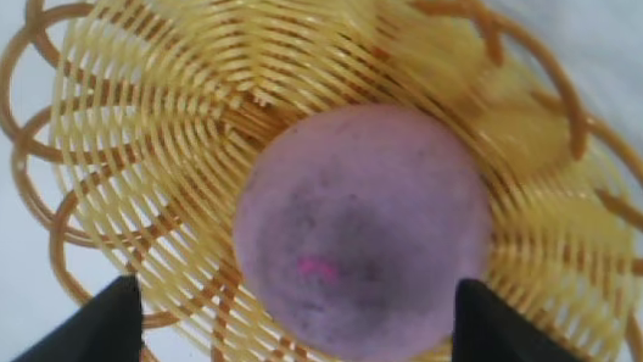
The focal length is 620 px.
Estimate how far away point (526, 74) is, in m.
0.128
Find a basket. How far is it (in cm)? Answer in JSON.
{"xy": [152, 100], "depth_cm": 17.2}
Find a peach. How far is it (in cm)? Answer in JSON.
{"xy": [364, 228], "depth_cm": 12.6}
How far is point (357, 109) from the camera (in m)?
0.147
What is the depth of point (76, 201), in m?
0.166
